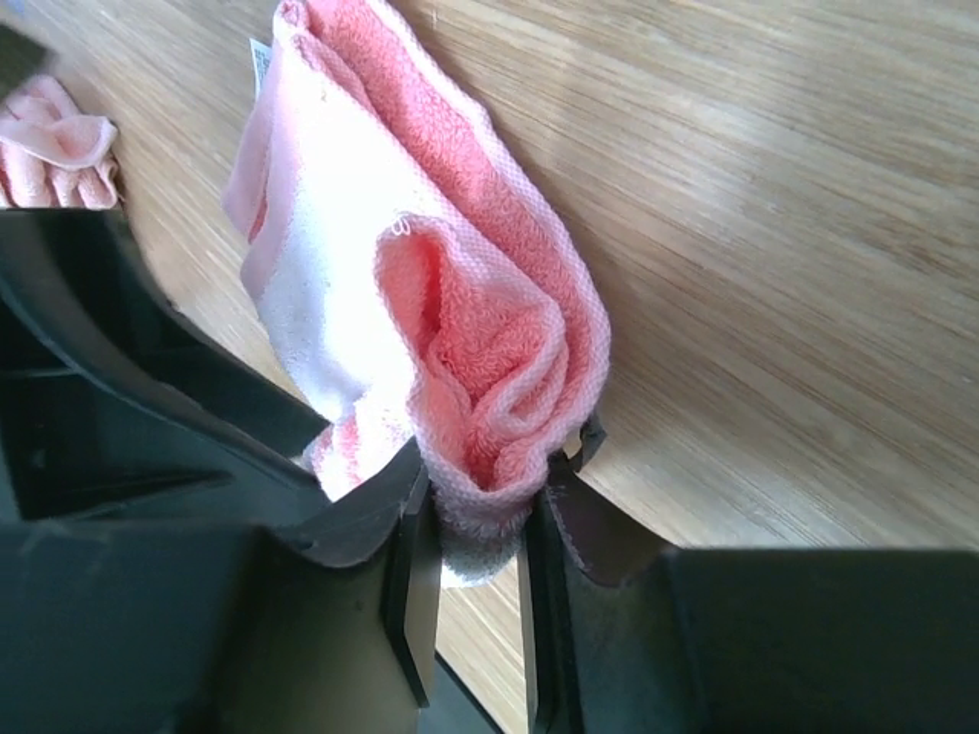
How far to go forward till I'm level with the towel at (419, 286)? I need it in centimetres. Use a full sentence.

Along where the gripper points, the separation between its tips and the towel at (419, 286) is 2.1 centimetres.

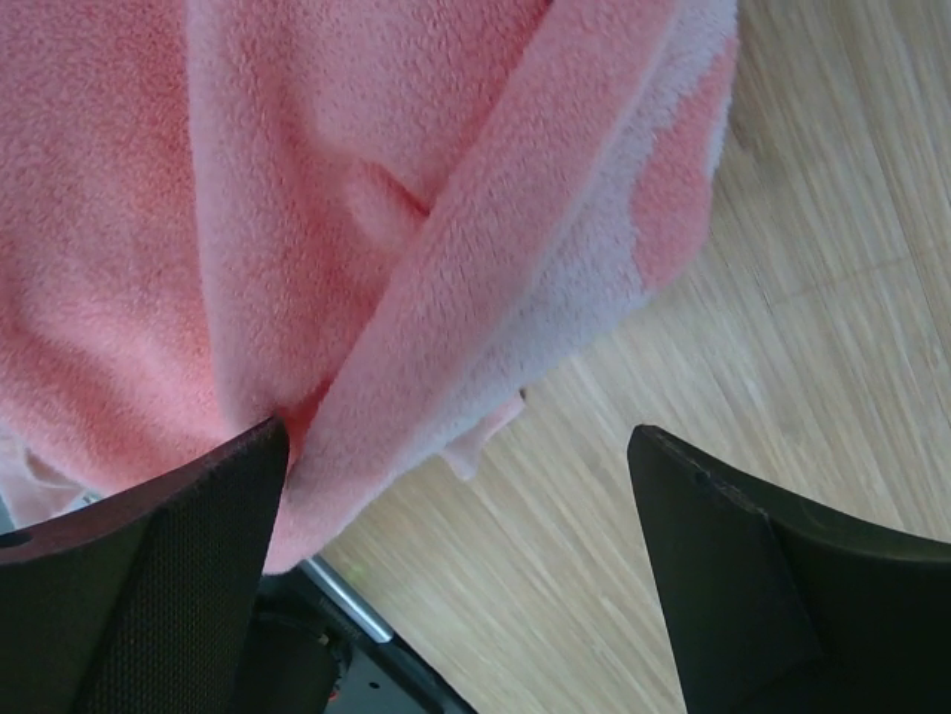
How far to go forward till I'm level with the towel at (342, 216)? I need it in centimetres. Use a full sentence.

Along where the gripper points, the separation between its tips and the towel at (342, 216) is 2.3 centimetres.

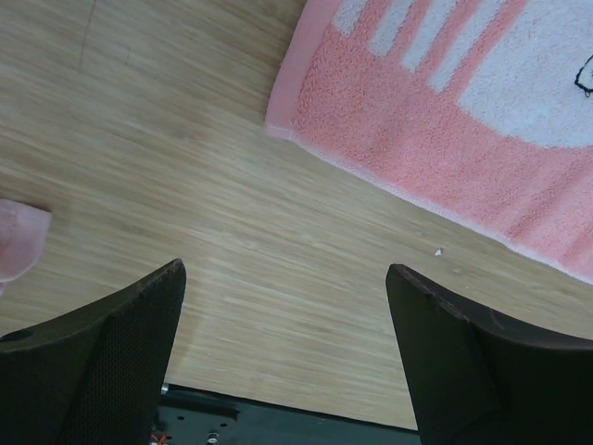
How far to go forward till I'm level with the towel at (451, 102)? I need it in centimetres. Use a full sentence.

Along where the gripper points, the separation between its tips and the towel at (451, 102) is 7.7 centimetres.

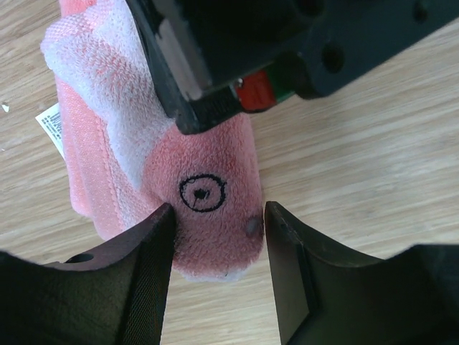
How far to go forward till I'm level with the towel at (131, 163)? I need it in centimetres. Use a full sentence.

Along where the gripper points, the separation between its tips and the towel at (131, 163) is 0.9 centimetres.

